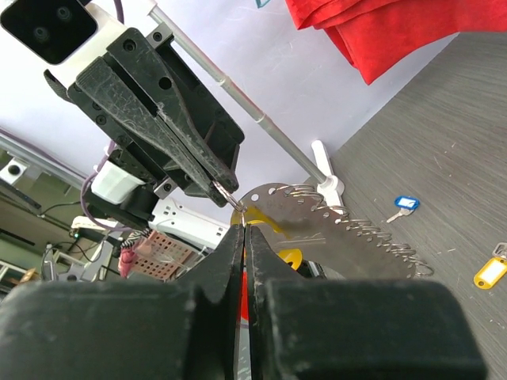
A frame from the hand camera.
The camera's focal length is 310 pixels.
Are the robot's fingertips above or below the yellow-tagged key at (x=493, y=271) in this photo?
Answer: Above.
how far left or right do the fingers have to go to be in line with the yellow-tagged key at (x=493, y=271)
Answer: Right 32.1 cm.
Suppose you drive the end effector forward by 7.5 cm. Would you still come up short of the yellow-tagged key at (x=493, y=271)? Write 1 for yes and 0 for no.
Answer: 1
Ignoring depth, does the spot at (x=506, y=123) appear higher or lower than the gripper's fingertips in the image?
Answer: Higher.
